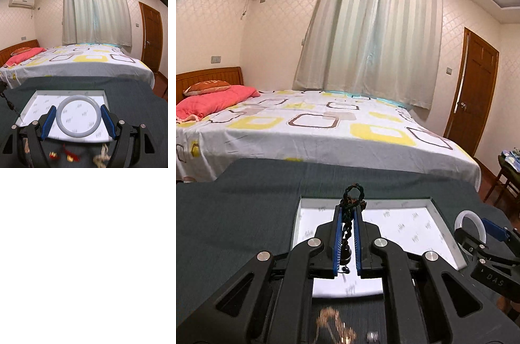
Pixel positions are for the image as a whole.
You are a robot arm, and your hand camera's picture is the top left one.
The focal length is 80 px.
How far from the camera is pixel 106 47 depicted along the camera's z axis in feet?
4.25

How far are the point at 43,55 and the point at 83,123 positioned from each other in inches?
45.78

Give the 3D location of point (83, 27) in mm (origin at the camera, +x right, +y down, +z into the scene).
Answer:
(3, -1259, 1428)

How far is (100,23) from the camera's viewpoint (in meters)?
1.33

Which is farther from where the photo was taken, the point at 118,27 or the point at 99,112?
the point at 118,27

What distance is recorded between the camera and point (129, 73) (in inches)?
18.27

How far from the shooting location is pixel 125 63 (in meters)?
0.47

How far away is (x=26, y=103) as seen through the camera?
0.869 feet

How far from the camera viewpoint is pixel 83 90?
326 millimetres

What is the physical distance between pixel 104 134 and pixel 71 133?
146 mm

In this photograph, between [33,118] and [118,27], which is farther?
[118,27]

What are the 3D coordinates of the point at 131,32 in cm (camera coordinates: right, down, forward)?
(112.1, -118.6, 129.0)

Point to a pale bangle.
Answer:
(78, 116)

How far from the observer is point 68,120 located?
0.24 meters

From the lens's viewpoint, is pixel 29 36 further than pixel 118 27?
Yes

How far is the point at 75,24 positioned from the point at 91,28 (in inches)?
15.13

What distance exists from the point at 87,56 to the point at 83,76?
0.736 feet

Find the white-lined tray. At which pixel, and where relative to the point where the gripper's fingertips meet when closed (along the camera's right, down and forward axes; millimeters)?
(105,96), offset (91, 6, 160)

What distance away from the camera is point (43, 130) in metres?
0.06
